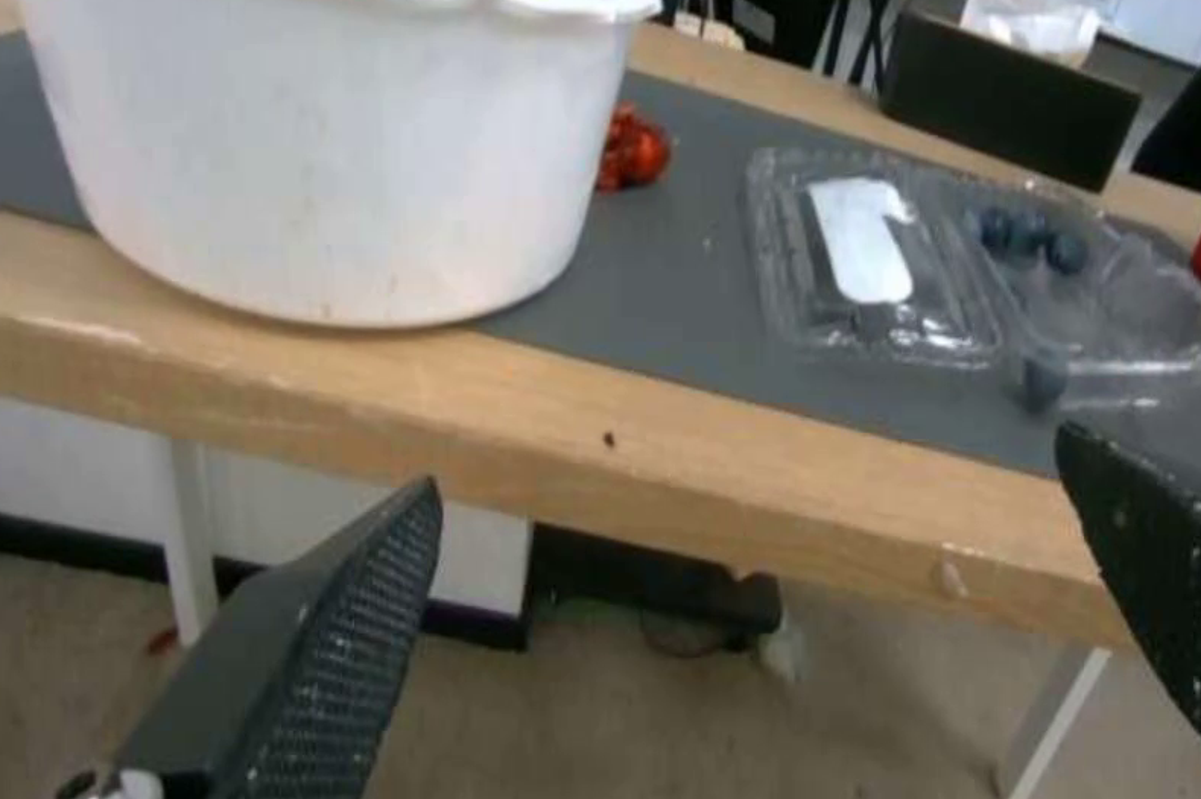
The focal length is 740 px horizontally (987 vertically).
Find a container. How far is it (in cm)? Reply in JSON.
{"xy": [330, 73], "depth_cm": 19.5}
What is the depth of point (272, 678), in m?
0.078
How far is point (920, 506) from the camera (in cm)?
26.3
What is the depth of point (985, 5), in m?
0.743
